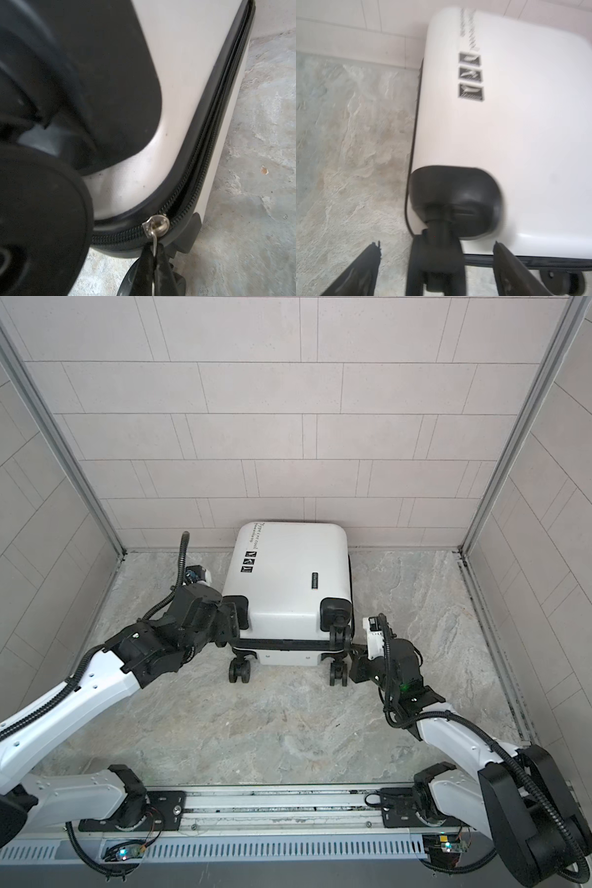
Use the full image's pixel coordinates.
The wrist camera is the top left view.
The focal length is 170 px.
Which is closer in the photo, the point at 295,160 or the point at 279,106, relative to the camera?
the point at 295,160

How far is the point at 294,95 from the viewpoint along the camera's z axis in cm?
25.4

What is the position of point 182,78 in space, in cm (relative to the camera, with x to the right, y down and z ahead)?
(1.7, -3.2, 8.6)

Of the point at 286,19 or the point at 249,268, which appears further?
the point at 286,19

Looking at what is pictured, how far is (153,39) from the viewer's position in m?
0.07

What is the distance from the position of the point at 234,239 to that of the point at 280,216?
0.176 feet

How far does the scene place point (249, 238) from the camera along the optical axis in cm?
17.1

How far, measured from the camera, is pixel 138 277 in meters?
0.06

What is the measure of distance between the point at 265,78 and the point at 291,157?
0.16 m

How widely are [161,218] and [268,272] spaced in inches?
5.71

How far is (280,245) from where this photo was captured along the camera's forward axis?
0.521ft

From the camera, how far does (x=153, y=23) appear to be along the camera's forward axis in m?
0.07

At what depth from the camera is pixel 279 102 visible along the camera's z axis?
257mm

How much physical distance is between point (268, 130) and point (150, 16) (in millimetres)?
241

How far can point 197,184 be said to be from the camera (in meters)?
0.10

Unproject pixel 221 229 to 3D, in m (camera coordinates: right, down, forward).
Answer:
(0.084, 0.089, 0.186)

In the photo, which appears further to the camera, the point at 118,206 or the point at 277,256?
the point at 277,256
